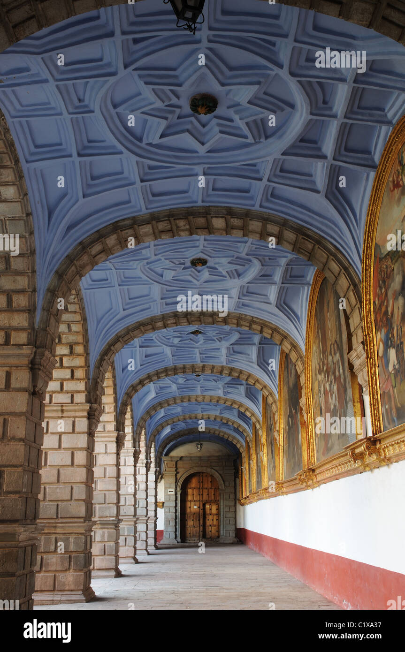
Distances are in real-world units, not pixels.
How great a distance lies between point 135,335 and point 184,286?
1.89 meters

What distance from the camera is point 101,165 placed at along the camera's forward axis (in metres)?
8.49

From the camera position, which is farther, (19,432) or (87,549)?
(87,549)

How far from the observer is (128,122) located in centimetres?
768

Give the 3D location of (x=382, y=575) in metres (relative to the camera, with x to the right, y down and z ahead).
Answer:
(2.14, 2.97, 6.81)

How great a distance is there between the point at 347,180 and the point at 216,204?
225 centimetres

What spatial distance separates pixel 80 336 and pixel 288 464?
21.2 feet

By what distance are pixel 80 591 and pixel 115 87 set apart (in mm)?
8468

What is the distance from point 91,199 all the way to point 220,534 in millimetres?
29072

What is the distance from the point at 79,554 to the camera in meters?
10.6

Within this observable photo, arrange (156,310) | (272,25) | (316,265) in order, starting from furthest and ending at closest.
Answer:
(156,310) > (316,265) > (272,25)

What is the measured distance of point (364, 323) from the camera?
7824mm

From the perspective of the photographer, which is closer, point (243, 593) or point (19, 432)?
point (19, 432)

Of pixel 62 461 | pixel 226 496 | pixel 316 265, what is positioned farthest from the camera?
pixel 226 496

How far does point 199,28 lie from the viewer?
6.26 m

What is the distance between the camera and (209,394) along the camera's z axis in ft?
74.3

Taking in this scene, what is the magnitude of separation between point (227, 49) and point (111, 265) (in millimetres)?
5985

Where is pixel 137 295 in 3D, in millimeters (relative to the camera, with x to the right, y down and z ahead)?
(-1498, -706, 13156)

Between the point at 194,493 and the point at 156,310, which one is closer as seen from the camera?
the point at 156,310

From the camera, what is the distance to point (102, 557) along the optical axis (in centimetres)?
1454

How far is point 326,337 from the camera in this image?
10438 millimetres

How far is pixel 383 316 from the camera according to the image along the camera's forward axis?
7.15 m
